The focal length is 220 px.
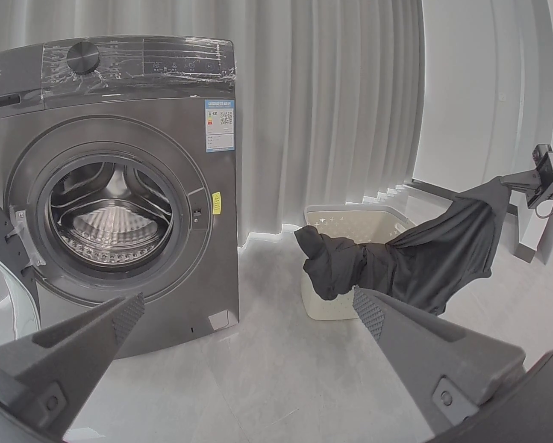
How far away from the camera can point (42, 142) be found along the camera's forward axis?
23.9cm

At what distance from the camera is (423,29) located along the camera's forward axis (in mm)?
1468

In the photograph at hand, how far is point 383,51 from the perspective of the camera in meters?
1.236

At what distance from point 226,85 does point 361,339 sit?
852 mm

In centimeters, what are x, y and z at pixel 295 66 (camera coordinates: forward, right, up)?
(93.0, 11.3, 74.9)

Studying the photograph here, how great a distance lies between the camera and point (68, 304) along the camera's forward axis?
1.257 ft

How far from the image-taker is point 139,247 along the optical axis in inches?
21.59

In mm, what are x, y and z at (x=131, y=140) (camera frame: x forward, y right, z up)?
(337, -266, 144)

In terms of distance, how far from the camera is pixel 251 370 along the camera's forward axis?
606mm

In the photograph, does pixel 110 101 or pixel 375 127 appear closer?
pixel 110 101

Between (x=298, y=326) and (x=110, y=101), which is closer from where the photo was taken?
(x=110, y=101)

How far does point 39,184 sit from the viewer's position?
0.874ft

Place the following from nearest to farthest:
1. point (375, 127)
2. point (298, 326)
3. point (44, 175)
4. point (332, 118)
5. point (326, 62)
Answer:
point (44, 175)
point (298, 326)
point (326, 62)
point (332, 118)
point (375, 127)

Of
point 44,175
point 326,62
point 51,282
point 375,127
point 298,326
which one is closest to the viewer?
point 44,175

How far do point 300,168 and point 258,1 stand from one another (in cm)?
87.1

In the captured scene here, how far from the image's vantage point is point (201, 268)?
54.6cm

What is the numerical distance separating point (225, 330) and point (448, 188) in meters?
2.317

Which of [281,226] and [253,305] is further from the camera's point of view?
[281,226]

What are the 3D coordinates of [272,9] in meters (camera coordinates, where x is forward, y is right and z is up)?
(0.719, 0.019, 0.939)

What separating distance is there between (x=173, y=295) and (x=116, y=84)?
504 mm

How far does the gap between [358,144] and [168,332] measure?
1501mm

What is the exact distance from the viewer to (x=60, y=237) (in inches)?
14.69

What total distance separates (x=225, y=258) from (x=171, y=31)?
84.0 cm
